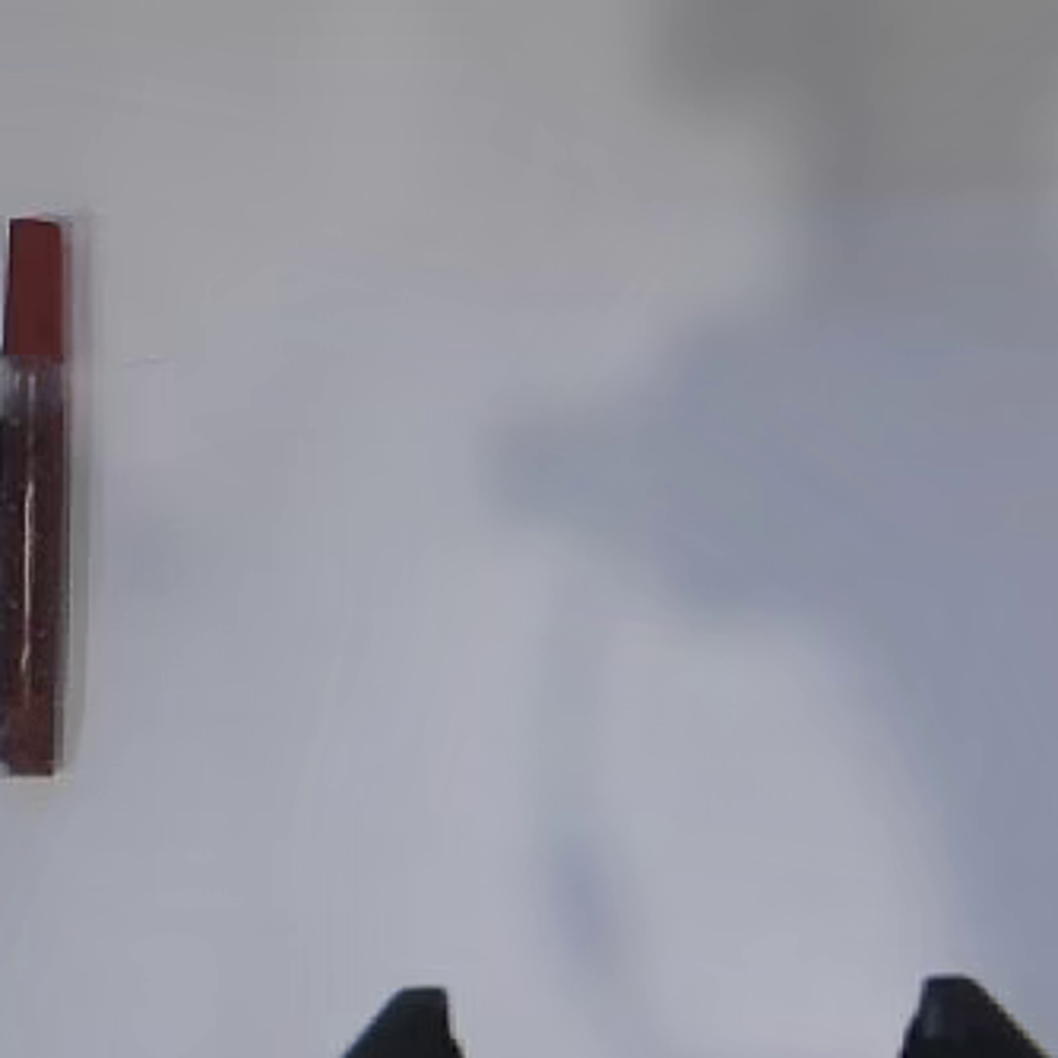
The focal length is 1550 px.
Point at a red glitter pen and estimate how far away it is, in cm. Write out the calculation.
Location: (30, 552)
Edge pixels: (27, 774), (37, 220)
Size in the image = sqrt((37 - 27)^2 + (774 - 220)^2) = 554 px
Physical size: about 13.0 cm
Distance from the camera = focal length * physical size / size in the image = 1550 * 13.0 / 554 = 36.4 cm
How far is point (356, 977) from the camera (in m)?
0.36
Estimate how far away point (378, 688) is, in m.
0.36
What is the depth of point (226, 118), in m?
0.37
